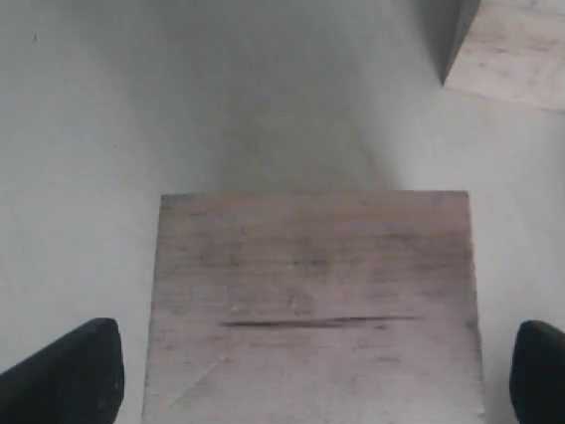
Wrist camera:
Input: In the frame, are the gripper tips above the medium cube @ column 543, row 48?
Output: Nope.
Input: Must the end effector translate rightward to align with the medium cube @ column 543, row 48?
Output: Yep.
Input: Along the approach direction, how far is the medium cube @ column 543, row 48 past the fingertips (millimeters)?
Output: Around 78 mm to go.
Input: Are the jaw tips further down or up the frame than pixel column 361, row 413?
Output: In the frame, the jaw tips appear further up.
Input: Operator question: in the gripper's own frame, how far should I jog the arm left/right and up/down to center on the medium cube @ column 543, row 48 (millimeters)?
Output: It's 79 mm to the right and 67 mm up in the gripper's frame.
